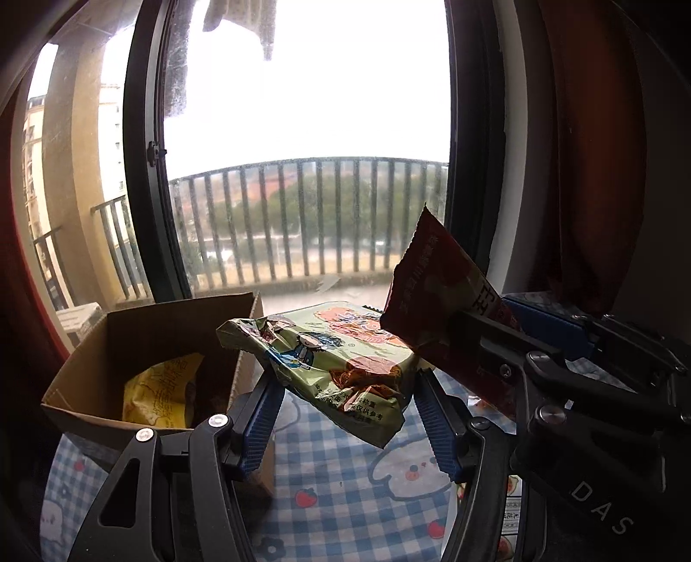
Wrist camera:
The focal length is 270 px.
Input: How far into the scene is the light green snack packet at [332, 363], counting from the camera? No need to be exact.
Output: 10 cm
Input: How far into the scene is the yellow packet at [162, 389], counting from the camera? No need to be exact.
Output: 24 cm
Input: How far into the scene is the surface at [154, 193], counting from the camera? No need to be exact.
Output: 45 cm
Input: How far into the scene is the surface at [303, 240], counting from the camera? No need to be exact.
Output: 65 cm
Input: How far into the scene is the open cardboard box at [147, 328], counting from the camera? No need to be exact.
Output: 28 cm
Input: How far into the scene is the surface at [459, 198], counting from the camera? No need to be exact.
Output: 61 cm
